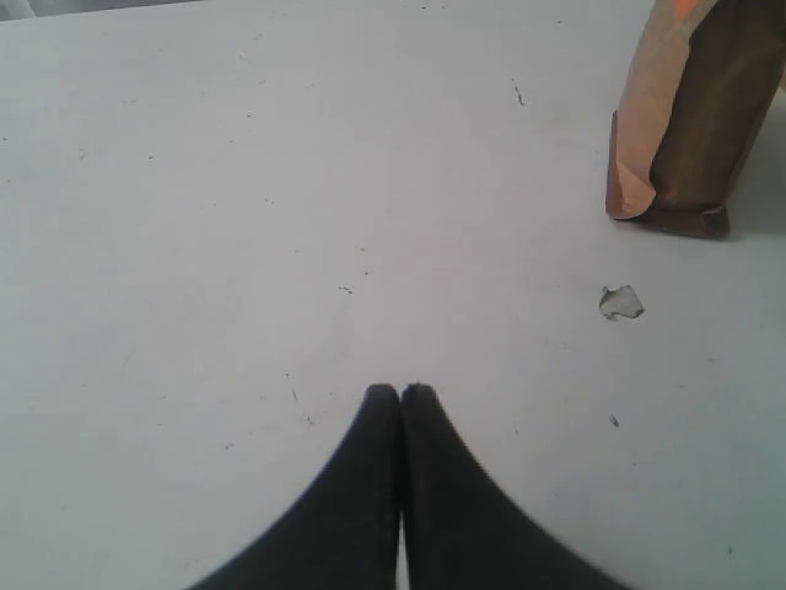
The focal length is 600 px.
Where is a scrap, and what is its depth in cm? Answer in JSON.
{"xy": [620, 301], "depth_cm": 29.8}
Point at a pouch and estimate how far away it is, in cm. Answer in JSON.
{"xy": [688, 123], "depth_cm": 29.5}
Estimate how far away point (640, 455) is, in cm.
23.9
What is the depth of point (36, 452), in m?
0.261
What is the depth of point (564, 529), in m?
0.221
